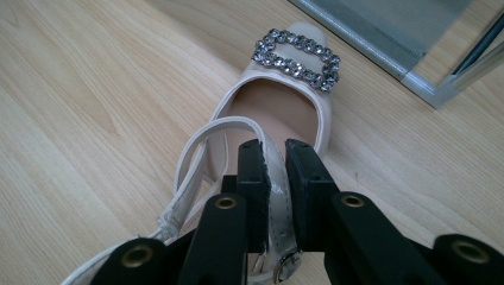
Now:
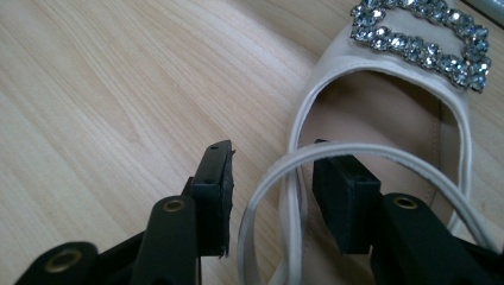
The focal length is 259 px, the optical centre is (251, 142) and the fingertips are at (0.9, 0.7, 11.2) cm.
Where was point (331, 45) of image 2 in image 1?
[248, 65]
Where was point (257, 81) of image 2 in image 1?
[204, 91]
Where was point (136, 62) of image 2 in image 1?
[117, 76]
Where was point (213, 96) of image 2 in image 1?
[172, 101]
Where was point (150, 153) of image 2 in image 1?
[124, 141]
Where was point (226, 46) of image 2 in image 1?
[184, 67]
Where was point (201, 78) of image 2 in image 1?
[164, 88]
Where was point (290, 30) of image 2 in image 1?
[229, 56]
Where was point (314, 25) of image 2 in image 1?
[246, 53]
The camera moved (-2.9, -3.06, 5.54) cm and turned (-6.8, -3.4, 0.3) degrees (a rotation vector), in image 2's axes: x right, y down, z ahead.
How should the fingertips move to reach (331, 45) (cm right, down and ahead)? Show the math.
Match in image 1: (248, 65)
Lens distortion: small
Corrected for the turn = (248, 65) rotated by (6.8, 3.4, -0.3) degrees = (263, 30)
Shift in x = 263 - 331 = -68 px
Pixels from centre = 263 - 251 = 12 px
Depth = (focal length * move right - pixels from centre * move ahead) / shift = (259 * (-2.9) - 12 * 5.54) / (-68) = (-751.1 - 66.48) / (-68) = -817.58 / (-68) = 12.0 cm
Right of the camera = (x - centre x) * depth / focal length = (331 - 251) * 12.0 / 259 = 3.7 cm
Down from the camera = (y - centre y) * depth / focal length = (45 - 142) * 12.0 / 259 = -4.5 cm
From the fingertips = (right, down, depth) - fingertips = (3.7, -4.5, 12.0) - (0.9, 0.7, 11.2) = (2.8, -5.2, 0.8) cm
If I closed now, would that point be between the fingertips? no
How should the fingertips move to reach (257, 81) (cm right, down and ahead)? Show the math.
Match in image 1: (204, 91)
Lens distortion: small
Corrected for the turn = (204, 91) rotated by (6.8, 3.4, -0.3) degrees = (218, 59)
Shift in x = 218 - 257 = -39 px
Pixels from centre = 218 - 251 = -33 px
Depth = (focal length * move right - pixels from centre * move ahead) / shift = (259 * (-2.9) - (-33) * 5.54) / (-39) = (-751.1 - (-182.82)) / (-39) = -568.28 / (-39) = 14.6 cm
Right of the camera = (x - centre x) * depth / focal length = (257 - 251) * 14.6 / 259 = 0.3 cm
Down from the camera = (y - centre y) * depth / focal length = (81 - 142) * 14.6 / 259 = -3.4 cm
From the fingertips = (right, down, depth) - fingertips = (0.3, -3.4, 14.6) - (0.9, 0.7, 11.2) = (-0.6, -4.1, 3.4) cm
If I closed now, would that point be between the fingertips? no
